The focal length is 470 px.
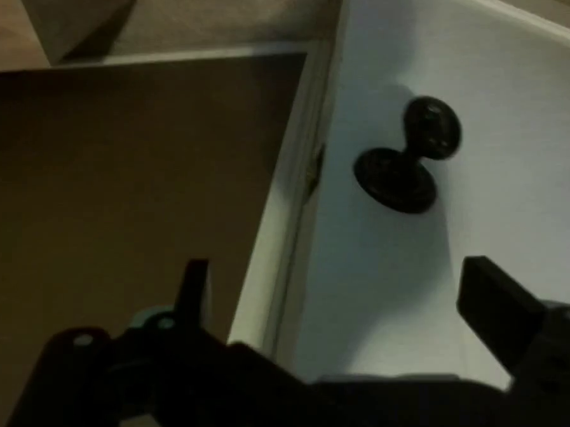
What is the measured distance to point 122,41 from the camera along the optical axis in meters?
1.226

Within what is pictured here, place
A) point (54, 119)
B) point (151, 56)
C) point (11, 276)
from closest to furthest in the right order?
point (11, 276) → point (54, 119) → point (151, 56)

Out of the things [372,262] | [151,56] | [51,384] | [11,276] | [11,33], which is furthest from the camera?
[151,56]

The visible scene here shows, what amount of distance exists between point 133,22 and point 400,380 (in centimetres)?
128.5

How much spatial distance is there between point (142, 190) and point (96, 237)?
0.121 m

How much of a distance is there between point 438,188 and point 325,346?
193 millimetres

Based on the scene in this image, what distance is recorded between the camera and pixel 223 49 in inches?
47.07

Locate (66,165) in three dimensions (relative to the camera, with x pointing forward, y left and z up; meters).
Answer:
(0.836, 0.404, 0.090)

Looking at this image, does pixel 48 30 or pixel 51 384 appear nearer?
pixel 51 384

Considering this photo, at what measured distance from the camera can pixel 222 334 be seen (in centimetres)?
54.9

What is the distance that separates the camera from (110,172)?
0.812 meters

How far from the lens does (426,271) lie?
311 millimetres

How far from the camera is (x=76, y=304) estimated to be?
589 mm

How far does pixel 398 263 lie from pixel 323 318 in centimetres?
7.6

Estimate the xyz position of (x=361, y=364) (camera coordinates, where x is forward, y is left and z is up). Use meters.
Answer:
(0.244, -0.039, -0.078)

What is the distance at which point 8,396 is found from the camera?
0.495 metres

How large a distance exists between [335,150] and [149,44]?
1.031 m

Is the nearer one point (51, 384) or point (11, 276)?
point (51, 384)

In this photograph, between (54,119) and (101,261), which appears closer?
(101,261)

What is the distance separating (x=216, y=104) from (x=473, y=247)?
0.734 metres

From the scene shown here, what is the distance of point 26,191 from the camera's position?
78.2 cm

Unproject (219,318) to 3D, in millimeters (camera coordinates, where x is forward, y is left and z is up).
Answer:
(566, 81, -130)

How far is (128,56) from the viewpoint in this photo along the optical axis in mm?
1212
